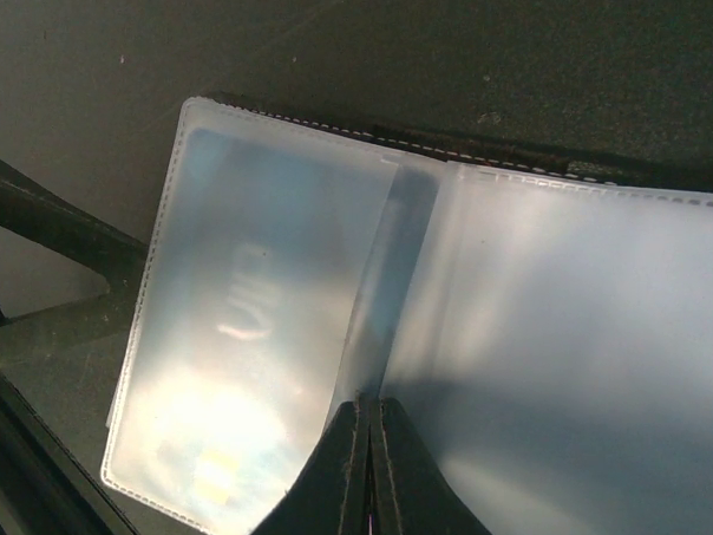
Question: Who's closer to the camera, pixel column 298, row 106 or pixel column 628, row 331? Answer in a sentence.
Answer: For pixel column 298, row 106 versus pixel column 628, row 331, closer to the camera is pixel column 628, row 331.

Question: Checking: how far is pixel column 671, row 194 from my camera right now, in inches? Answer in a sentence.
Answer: Seen from the camera, pixel column 671, row 194 lies at a depth of 2.9 inches.

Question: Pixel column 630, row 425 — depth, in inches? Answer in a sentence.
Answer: The camera is separated from pixel column 630, row 425 by 2.9 inches.

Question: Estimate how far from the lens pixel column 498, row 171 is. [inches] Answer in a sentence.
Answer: In camera coordinates, pixel column 498, row 171 has a depth of 3.3 inches.

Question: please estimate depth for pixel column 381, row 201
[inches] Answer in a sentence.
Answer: From the look of it, pixel column 381, row 201 is 3.5 inches from the camera.

